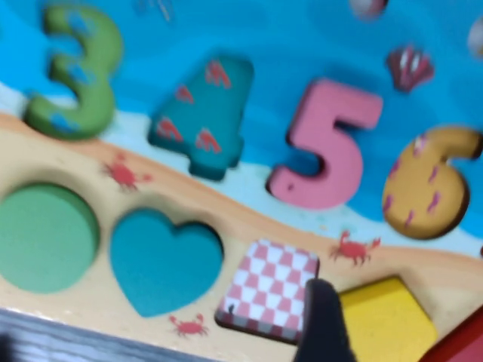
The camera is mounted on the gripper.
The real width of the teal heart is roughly 1.1 inches.
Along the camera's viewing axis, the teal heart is 4.8 inches out.
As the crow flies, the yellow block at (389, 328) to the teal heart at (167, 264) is 2.7 inches.
